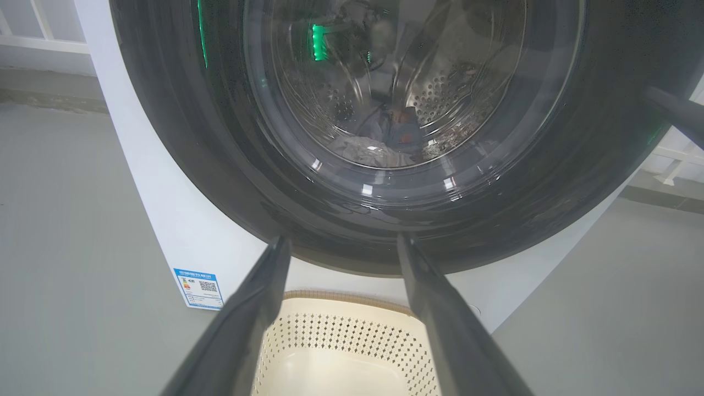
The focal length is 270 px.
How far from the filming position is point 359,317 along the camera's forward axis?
0.43 metres

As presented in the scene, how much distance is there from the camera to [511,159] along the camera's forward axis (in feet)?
0.95

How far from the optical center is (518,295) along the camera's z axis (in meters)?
0.43

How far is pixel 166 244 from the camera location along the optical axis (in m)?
0.38

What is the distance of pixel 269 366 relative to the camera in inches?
16.74

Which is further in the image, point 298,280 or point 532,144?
point 298,280

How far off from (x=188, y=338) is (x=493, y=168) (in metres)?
0.54

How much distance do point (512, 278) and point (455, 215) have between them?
0.18 metres

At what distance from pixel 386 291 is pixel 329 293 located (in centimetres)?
9.1

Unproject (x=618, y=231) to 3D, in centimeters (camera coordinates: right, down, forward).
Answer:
(93.5, 13.7, 90.2)

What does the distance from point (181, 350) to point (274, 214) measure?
335 millimetres

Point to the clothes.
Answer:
(379, 148)

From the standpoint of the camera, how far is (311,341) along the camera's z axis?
45.8 centimetres

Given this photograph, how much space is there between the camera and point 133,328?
0.45 meters

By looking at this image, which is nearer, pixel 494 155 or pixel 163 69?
pixel 163 69

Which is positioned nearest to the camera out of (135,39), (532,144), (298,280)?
(135,39)

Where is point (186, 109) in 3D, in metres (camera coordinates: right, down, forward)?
(-0.149, -0.075, 0.236)

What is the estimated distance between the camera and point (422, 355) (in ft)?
1.35
